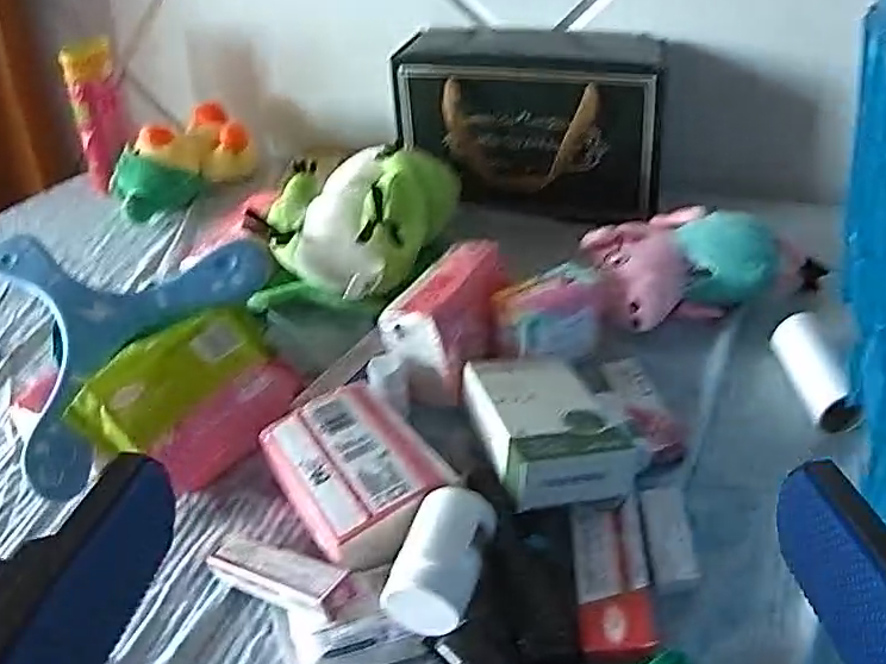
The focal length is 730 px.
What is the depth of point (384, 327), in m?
0.524
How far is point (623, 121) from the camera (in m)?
0.695
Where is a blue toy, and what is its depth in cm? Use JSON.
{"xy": [97, 325], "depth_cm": 50.9}
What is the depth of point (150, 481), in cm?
10.1
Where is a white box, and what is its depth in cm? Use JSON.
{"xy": [546, 432], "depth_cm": 43.2}
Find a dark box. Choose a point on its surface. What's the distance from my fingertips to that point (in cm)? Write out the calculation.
Where the fingertips would meet: at (476, 453), depth: about 12.9 cm
Dark box: at (546, 120), depth: about 71.4 cm
Forward = object depth - fingertip depth = 71.4 - 12.9 = 58.5 cm
Right of the fingertips: about 7.4 cm
Down from the fingertips: about -16.7 cm
Distance = sqrt(forward^2 + right^2 + down^2) = sqrt(58.5^2 + 7.4^2 + (-16.7)^2) = 61.3 cm
